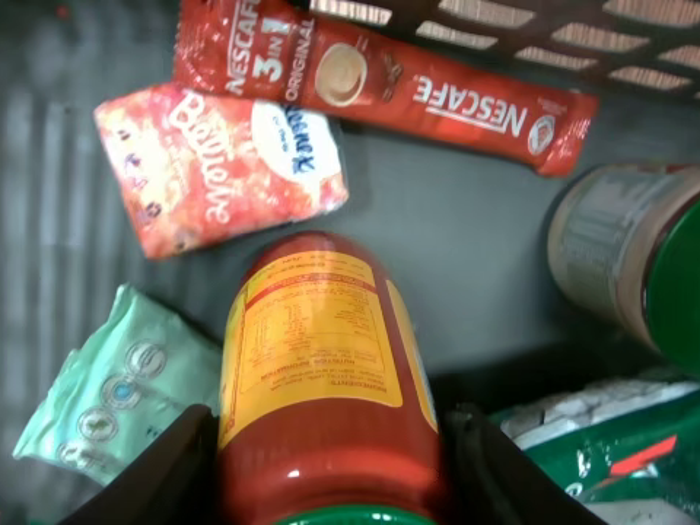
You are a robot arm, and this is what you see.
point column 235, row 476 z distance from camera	7.2 cm
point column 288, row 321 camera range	9.9 cm
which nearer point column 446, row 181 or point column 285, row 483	point column 285, row 483
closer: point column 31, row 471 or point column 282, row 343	point column 282, row 343
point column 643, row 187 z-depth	16.1 cm
